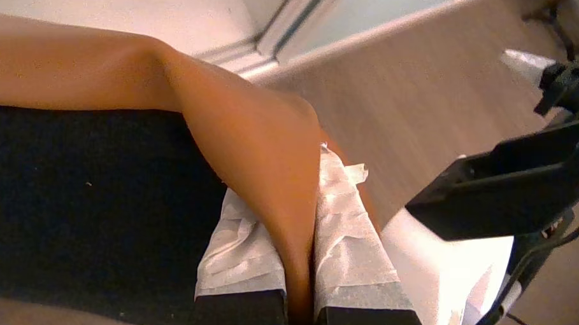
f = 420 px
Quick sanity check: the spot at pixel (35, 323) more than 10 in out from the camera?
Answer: yes
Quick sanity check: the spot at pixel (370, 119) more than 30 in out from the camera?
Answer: yes
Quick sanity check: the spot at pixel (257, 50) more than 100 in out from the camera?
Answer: no
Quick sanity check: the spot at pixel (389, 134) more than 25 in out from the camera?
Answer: yes
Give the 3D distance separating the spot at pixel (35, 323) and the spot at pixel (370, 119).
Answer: 1038 mm
